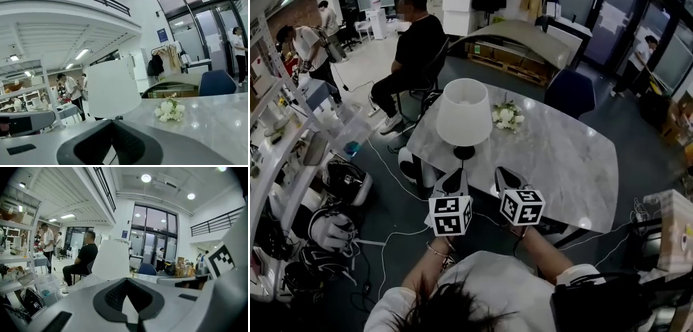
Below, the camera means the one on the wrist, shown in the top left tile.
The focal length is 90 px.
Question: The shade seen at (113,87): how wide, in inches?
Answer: It's about 6.9 in across.

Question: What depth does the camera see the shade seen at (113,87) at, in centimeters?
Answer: 26.8 cm from the camera.

